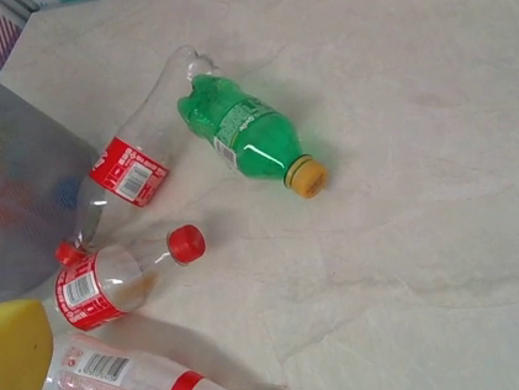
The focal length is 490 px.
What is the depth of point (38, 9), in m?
0.86
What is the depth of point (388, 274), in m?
0.35
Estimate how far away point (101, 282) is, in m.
0.40
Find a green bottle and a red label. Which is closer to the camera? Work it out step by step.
Green bottle: pixel (247, 132), depth: about 39.6 cm
Red label: pixel (123, 170), depth: about 45.2 cm
Comparison: 39.6 < 45.2
Closer to the camera: green bottle
